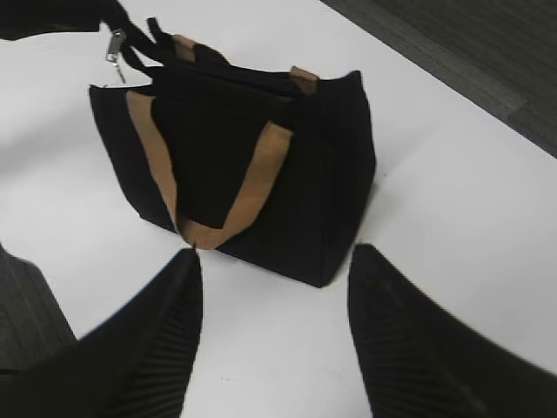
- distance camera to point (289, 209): 0.386 meters
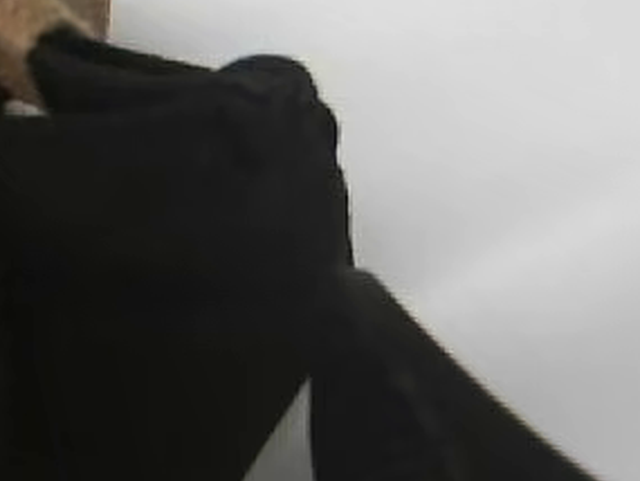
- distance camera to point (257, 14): 0.348 meters
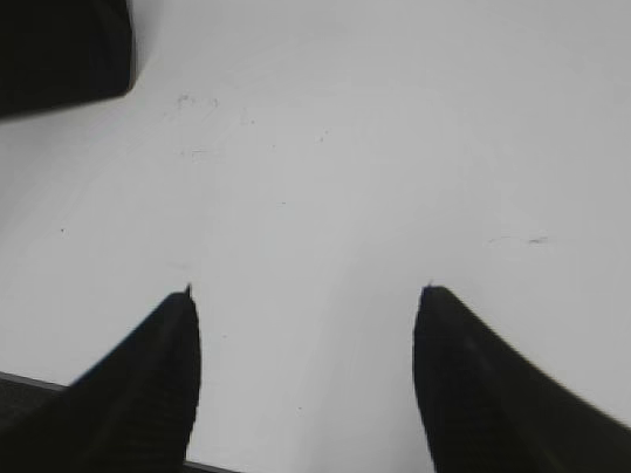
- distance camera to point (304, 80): 0.489 meters
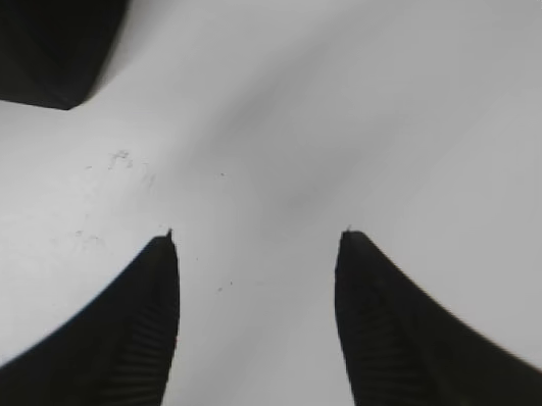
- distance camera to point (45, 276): 0.348 meters
